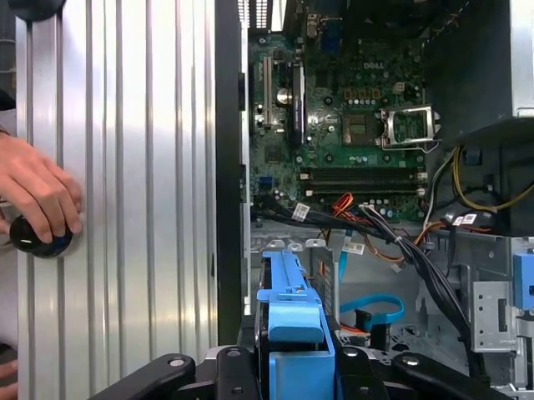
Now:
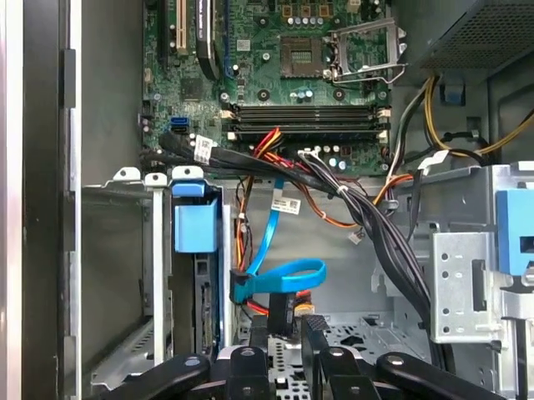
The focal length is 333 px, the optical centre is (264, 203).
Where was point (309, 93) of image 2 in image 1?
[365, 158]
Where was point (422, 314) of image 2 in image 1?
[461, 332]
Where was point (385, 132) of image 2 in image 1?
[422, 188]
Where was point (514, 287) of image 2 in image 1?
[525, 316]
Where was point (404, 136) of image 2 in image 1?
[436, 190]
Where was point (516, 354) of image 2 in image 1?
[526, 359]
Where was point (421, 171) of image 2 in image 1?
[456, 227]
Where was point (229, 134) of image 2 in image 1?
[307, 192]
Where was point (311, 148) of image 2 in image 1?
[368, 202]
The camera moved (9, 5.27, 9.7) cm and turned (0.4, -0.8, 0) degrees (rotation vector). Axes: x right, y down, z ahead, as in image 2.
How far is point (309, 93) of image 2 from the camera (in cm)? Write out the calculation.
In image 1: (365, 158)
Lens distortion: small
With the camera's turn undone = (365, 158) rotated by (-0.4, 0.8, 0) degrees = (370, 160)
Shift in y = 160 - 93 = 67 px
Pixels from centre = 160 - 203 = -43 px
Depth = (focal length * move down - pixels from centre * move ahead) / shift = (333 * 5.27 - (-43) * 9.7) / 67 = (1754.91 - (-417.1)) / 67 = 2172.01 / 67 = 32.4 cm
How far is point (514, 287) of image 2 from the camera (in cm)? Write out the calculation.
In image 1: (525, 316)
Lens distortion: small
With the camera's turn undone = (525, 316) rotated by (-0.4, 0.8, 0) degrees = (533, 320)
Shift in y = 320 - 287 = 33 px
Pixels from centre = 320 - 203 = 117 px
Depth = (focal length * move down - pixels from centre * move ahead) / shift = (333 * 5.27 - 117 * 9.7) / 33 = (1754.91 - 1134.9) / 33 = 620.01 / 33 = 18.8 cm
